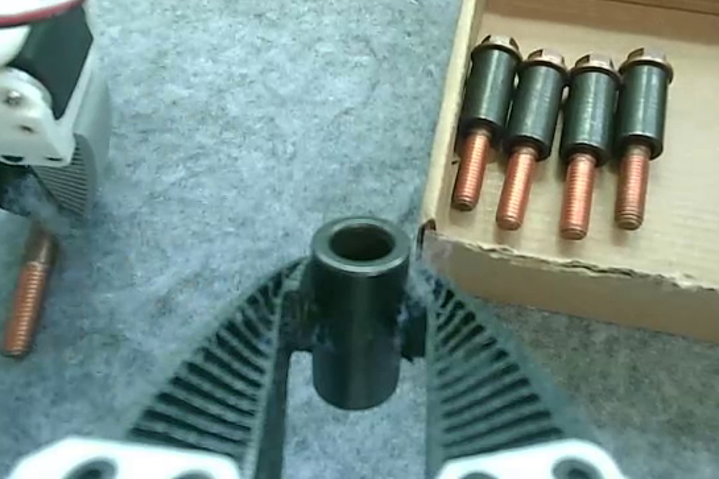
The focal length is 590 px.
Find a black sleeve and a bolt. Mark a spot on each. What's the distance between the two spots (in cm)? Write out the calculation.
Black sleeve: pixel (359, 308), depth: about 11.2 cm
Bolt: pixel (27, 288), depth: about 19.9 cm
Difference across the image: about 11.6 cm
Depth difference = 19.9 - 11.2 = 8.7 cm
Distance = sqrt(difference across the image^2 + depth difference^2) = sqrt(11.6^2 + 8.7^2) = 14.5 cm
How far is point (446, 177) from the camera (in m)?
0.18
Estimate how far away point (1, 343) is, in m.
0.19
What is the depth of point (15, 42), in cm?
13.7
